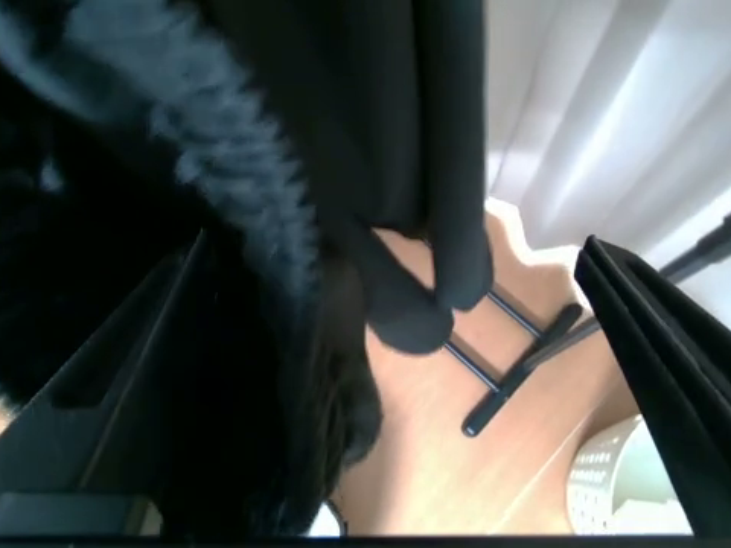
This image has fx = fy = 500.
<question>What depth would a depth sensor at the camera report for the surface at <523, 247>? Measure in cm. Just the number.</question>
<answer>126.8</answer>
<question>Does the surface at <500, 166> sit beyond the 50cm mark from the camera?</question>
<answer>Yes.</answer>
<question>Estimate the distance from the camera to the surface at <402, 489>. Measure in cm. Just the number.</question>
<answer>111.0</answer>
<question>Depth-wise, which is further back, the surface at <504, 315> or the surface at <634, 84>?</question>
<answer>surface at <504, 315></answer>
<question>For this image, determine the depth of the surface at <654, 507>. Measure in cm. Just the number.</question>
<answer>95.5</answer>
